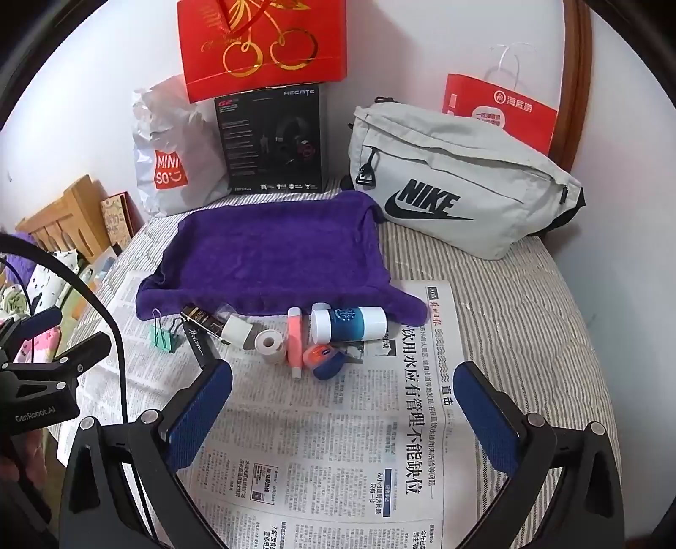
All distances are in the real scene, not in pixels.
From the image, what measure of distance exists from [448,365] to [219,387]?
0.800 ft

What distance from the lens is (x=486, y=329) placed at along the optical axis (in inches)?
11.57

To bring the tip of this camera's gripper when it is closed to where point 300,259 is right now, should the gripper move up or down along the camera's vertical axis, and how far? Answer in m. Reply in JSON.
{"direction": "up", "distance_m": 0.076}

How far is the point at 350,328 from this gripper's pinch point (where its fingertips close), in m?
0.131

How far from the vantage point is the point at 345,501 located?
0.563 feet

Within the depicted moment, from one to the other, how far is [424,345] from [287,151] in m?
0.425

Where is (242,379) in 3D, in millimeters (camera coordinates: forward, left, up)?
(254, 109, -99)

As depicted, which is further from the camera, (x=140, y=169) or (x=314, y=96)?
(x=140, y=169)

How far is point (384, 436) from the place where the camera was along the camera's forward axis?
0.213 meters

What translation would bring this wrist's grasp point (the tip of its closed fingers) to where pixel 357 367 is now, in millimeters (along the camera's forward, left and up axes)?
(138, -13, -48)

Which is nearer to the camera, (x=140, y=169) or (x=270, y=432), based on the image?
(x=270, y=432)

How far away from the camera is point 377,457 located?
200 mm

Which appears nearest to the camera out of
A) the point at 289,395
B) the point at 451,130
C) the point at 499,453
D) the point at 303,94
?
the point at 499,453

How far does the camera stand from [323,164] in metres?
0.481

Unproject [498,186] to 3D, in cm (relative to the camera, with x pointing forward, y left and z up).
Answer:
(30.8, -22.4, 14.6)

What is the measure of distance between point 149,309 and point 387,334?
33.0 cm

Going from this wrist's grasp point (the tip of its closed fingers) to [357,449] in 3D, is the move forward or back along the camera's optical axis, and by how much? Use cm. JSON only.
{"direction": "forward", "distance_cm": 7.6}

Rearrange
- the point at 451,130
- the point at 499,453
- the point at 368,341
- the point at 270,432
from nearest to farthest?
the point at 499,453, the point at 270,432, the point at 368,341, the point at 451,130

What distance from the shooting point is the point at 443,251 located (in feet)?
1.302

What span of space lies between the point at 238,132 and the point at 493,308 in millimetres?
541

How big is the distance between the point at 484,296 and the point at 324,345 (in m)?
0.234

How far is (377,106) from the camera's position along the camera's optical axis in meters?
0.365

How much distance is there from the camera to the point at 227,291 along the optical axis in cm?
29.0

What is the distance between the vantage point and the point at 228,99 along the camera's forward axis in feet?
1.184

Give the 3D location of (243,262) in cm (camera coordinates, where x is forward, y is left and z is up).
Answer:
(37.3, 15.1, 3.8)

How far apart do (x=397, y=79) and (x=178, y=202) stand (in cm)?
53.0

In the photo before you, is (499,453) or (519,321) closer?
(499,453)
